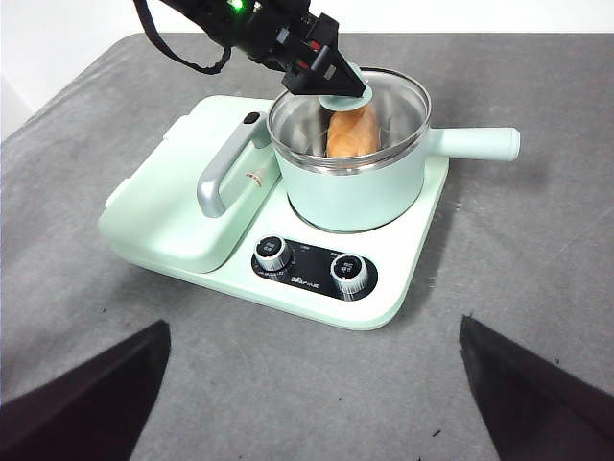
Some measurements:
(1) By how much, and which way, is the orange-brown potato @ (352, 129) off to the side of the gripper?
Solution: Right 3.6 cm
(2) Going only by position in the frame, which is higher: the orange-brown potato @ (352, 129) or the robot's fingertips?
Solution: The orange-brown potato @ (352, 129)
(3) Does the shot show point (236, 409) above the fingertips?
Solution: No
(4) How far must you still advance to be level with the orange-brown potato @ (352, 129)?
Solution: 31.6 cm
